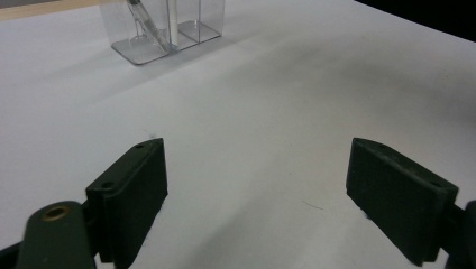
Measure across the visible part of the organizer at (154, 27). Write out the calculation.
True size ≈ 13.3 cm
Edges: (107, 32), (221, 32)
Size in pixels = 221 - 107 = 114 px
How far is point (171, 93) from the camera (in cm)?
23.0
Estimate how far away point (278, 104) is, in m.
0.24
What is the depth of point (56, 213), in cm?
6.2
